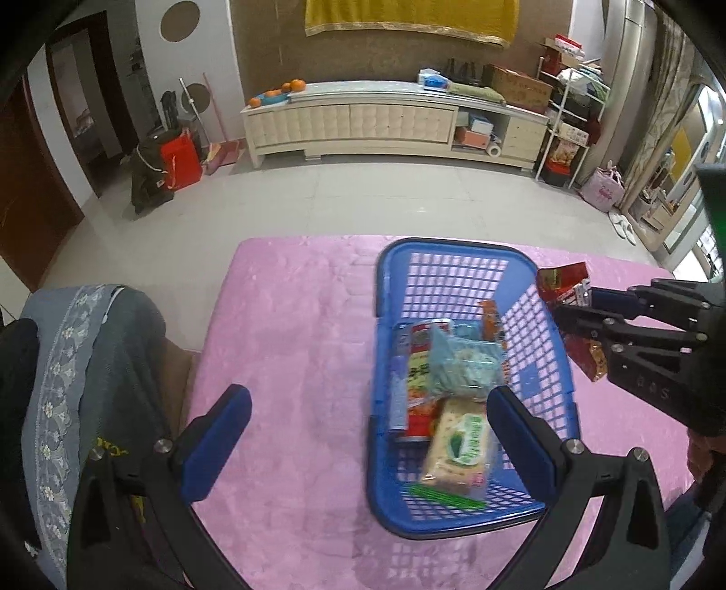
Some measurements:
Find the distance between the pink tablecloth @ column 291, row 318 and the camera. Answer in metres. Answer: That's 0.36 metres.
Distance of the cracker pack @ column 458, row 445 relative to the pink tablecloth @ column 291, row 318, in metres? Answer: ~0.26 metres
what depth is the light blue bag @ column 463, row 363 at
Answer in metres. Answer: Close to 0.25 metres.
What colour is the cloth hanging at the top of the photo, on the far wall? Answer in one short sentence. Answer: The hanging cloth is golden yellow.
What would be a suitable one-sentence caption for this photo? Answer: Robot grippers work around a basket of packaged goods on a covered table in a living space.
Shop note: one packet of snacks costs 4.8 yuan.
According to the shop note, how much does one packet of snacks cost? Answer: 4.8 yuan
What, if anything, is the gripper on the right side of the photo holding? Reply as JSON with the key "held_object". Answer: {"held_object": "shiny red and brown packet"}
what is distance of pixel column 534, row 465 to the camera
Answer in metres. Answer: Looks like 0.06 metres.
